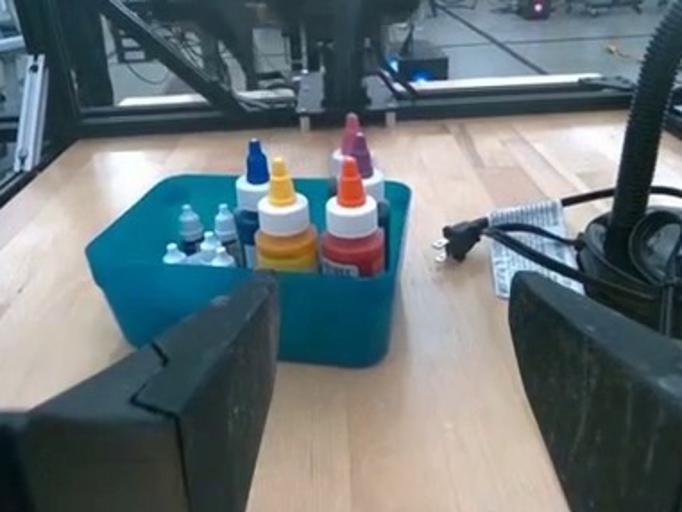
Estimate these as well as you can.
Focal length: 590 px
- More than 1 centimetre wide: is that true of the red-capped bottle at 357,237? Write 1 for yes and 0 for no.
= 1
- Measure the red-capped bottle at 357,237 for me, longest side. Answer in centimeters. No need to be exact. Number only.
= 6
- How distant is the cap at 285,208 from the teal tray at 335,307 (centimeters)? No need to be exact. Number only.
= 6
